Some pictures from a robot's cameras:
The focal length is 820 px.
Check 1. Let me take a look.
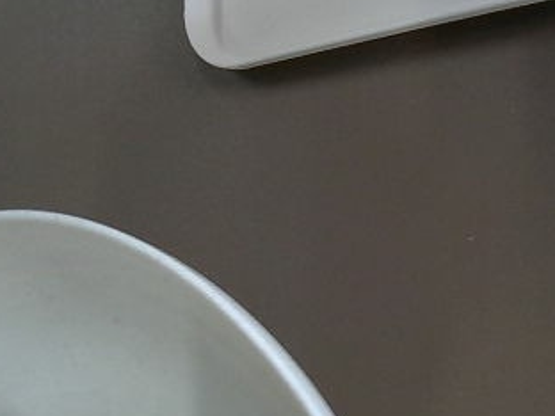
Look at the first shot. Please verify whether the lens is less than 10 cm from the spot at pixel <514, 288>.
Nope
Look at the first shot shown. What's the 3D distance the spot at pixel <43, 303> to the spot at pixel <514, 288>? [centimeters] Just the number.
20.2
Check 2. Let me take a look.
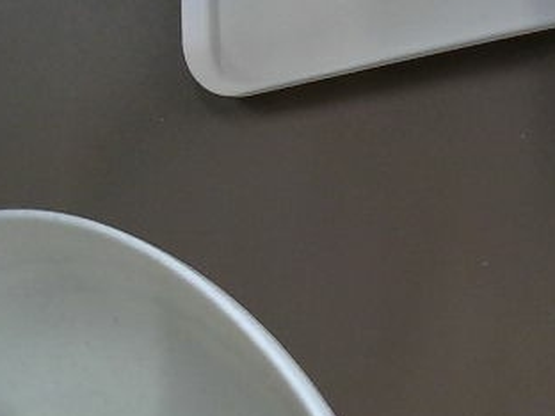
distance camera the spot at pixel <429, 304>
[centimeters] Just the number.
35.3
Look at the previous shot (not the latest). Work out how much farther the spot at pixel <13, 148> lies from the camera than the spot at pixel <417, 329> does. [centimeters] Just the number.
17.6
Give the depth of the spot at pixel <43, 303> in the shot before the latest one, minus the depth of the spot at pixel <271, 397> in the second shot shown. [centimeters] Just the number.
3.8
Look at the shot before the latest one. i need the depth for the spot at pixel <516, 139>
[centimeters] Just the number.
33.5
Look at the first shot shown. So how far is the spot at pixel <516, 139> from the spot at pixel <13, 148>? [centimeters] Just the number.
32.1
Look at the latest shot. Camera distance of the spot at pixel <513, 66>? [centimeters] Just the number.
34.7
